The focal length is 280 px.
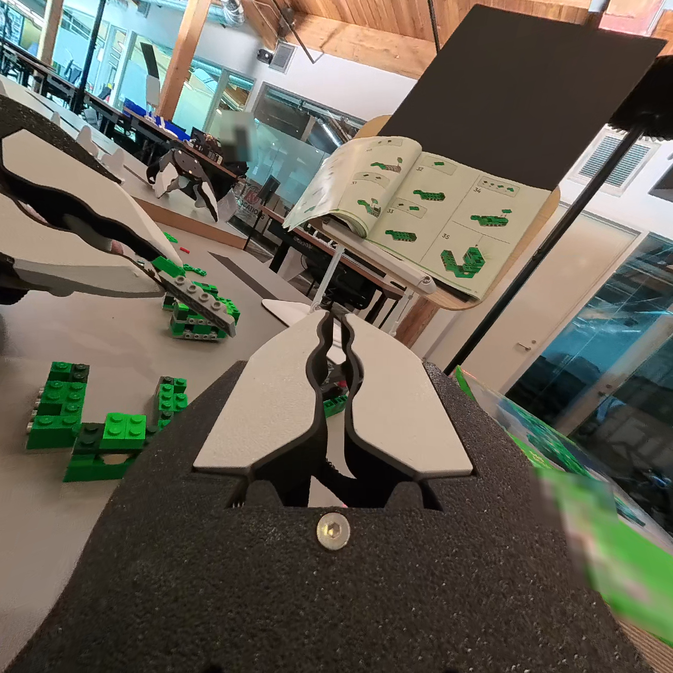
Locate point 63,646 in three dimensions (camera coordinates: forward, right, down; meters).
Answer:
(0.040, -0.039, 0.044)

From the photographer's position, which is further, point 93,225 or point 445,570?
point 93,225

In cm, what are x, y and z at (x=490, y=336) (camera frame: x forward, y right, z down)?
(345.3, 188.8, -0.2)

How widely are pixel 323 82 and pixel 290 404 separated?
18.948 ft

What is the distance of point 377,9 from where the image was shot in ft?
11.641

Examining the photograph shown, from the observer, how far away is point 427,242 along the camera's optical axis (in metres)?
0.409

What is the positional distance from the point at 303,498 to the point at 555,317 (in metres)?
3.879

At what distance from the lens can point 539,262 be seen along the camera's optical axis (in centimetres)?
128.1

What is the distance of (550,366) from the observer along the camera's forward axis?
10.638 ft

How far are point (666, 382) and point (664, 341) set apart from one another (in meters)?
0.412

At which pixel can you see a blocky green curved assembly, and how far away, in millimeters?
(78,426), 133 millimeters

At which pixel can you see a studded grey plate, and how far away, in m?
(202, 304), 0.145 m

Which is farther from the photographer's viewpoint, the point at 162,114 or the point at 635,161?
the point at 162,114

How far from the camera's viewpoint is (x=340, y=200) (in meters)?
0.391

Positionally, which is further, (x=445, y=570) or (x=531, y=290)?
(x=531, y=290)

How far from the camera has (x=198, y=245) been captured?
22.24 inches

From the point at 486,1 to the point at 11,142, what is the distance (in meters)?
4.292

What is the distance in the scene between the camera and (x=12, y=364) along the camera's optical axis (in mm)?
160

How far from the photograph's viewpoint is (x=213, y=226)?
0.651 metres
